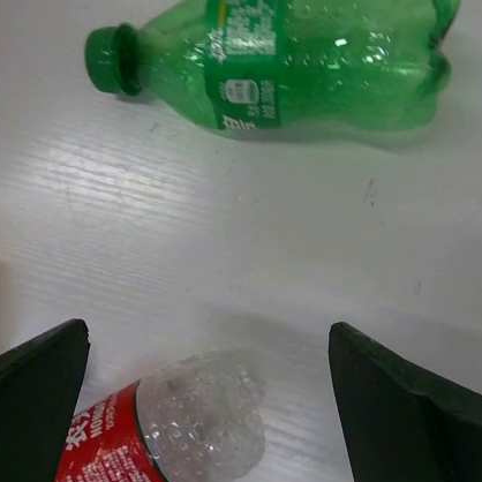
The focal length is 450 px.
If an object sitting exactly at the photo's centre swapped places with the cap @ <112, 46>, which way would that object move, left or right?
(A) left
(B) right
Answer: A
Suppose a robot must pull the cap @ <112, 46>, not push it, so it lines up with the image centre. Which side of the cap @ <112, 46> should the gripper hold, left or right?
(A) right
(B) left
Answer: A
